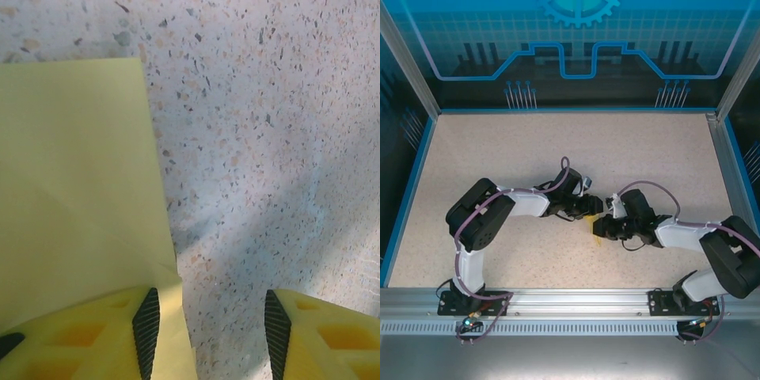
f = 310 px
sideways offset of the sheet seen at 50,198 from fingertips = Left: 1.5 inches
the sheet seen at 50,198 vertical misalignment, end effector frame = Up: 1.5 inches
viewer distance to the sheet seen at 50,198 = 2.8 inches
